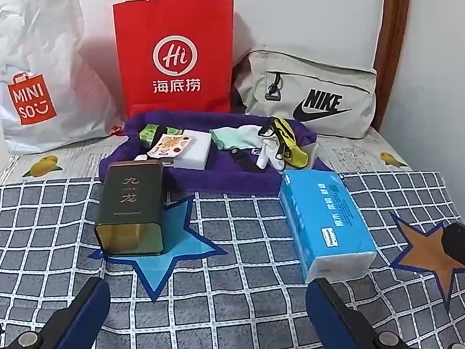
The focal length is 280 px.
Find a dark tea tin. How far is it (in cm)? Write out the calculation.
Pixel: (130, 210)
Edge pixels: (98, 207), (163, 207)
Size in the image = 163 - 98 = 65 px
Real size ≈ 7.9 cm
Distance from the camera = focal length * real size / size in the image = 280 * 7.9 / 65 = 34.0 cm
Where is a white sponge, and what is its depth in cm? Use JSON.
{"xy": [192, 148], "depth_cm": 45.8}
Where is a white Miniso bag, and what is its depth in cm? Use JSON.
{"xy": [39, 80], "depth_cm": 38.9}
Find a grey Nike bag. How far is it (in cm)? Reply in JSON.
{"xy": [309, 93], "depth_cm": 53.9}
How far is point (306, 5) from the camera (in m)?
0.55
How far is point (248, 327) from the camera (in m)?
0.28
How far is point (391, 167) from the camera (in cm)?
51.0
